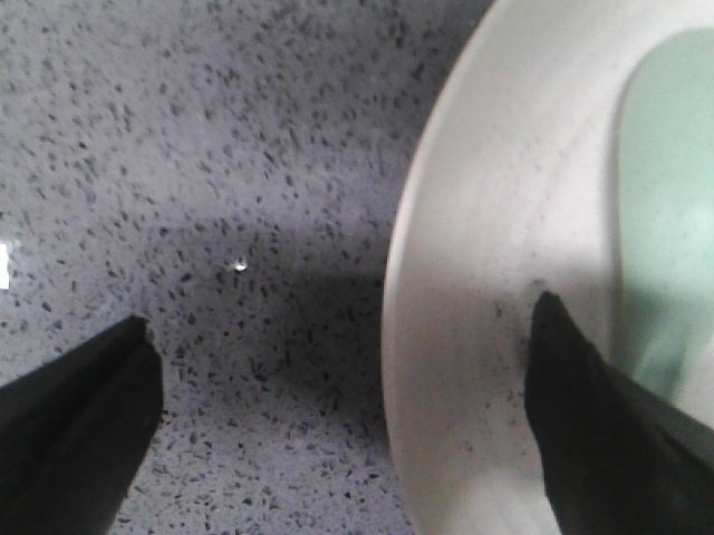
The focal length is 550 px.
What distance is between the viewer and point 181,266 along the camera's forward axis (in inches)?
5.65

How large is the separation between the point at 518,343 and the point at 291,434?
63mm

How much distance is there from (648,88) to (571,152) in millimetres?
21

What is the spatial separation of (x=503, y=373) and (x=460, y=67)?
0.07 meters

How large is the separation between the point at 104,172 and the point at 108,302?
0.03m

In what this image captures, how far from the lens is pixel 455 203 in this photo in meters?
0.12

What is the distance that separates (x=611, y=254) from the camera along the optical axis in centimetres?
13.3

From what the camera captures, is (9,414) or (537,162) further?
(537,162)

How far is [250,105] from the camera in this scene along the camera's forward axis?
13.8 centimetres

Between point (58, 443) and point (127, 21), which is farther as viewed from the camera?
point (127, 21)

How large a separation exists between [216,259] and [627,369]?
0.11 m

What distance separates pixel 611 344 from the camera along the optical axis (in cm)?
13.4

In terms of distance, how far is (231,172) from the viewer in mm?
140

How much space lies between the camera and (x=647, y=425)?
2.85 inches

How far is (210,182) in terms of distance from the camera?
14.1cm

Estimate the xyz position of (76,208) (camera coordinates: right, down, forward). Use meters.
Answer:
(-0.074, -0.009, 0.145)

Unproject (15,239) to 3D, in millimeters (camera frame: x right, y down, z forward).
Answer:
(-91, -1, 147)

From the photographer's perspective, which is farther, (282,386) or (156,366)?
(282,386)

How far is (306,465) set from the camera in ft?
0.47

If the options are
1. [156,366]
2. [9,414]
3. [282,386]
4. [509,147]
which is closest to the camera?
[9,414]

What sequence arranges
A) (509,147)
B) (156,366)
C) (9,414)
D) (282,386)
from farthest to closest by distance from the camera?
(282,386) > (509,147) > (156,366) > (9,414)

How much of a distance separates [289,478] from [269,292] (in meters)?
0.05

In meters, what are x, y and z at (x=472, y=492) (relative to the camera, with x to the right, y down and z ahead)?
(0.026, 0.057, 0.127)
